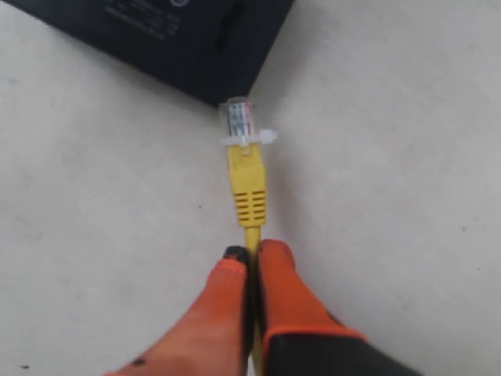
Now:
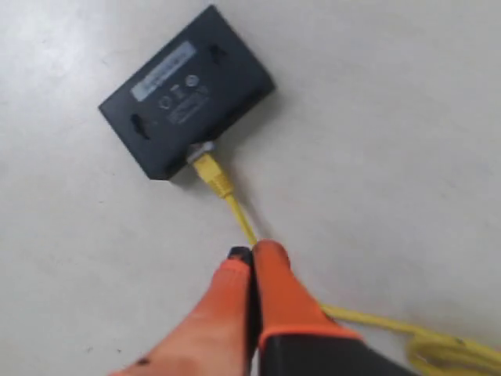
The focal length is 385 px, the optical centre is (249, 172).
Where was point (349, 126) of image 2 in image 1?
[385, 113]
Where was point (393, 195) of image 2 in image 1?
[406, 214]
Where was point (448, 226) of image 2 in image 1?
[452, 264]
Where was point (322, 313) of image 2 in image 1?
on the gripper
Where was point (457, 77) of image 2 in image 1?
out of view
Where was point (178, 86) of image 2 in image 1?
out of view
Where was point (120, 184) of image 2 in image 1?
[23, 98]
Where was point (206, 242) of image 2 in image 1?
[147, 215]
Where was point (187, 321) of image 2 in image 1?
on the gripper
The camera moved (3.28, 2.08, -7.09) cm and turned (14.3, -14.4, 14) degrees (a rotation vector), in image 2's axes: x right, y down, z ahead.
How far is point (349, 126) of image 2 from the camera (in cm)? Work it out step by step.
Match in image 1: (385, 113)
Lens distortion: small
Corrected for the turn = (385, 113) rotated by (-14.3, 14.4, -14) degrees = (493, 161)
Parallax in x = 493 - 349 = 144 px
Pixels from centre = 493 - 249 = 244 px
Depth = (focal length * move right - pixels from centre * move ahead) / parallax = (385 * 3.28 - 244 * (-7.09)) / 144 = (1262.8 - (-1729.96)) / 144 = 2992.76 / 144 = 20.8 cm
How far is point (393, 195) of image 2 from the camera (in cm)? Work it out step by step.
Match in image 1: (406, 214)
Lens distortion: small
Corrected for the turn = (406, 214) rotated by (-14.3, 14.4, -14) degrees = (567, 268)
Parallax in x = 567 - 393 = 174 px
Pixels from centre = 567 - 249 = 318 px
Depth = (focal length * move right - pixels from centre * move ahead) / parallax = (385 * 3.28 - 318 * (-7.09)) / 174 = (1262.8 - (-2254.62)) / 174 = 3517.42 / 174 = 20.2 cm
